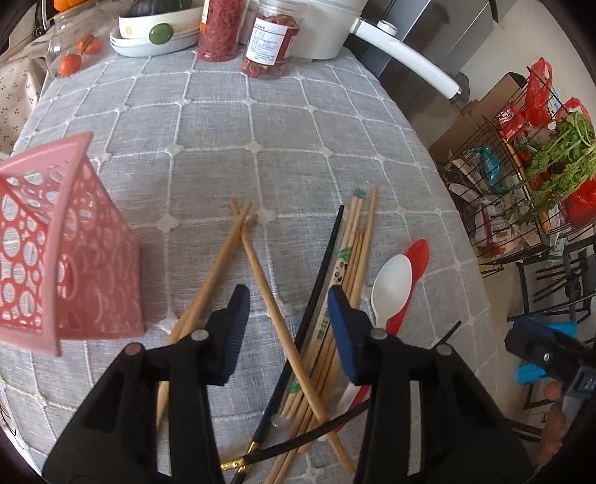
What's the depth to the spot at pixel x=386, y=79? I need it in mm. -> 436mm
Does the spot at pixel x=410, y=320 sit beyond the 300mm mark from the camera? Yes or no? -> No
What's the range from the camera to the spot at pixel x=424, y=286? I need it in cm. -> 19.2cm
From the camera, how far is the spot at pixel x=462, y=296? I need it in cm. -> 19.9cm
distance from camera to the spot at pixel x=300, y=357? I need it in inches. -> 5.4in
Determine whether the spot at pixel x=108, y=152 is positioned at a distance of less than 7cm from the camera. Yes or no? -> No
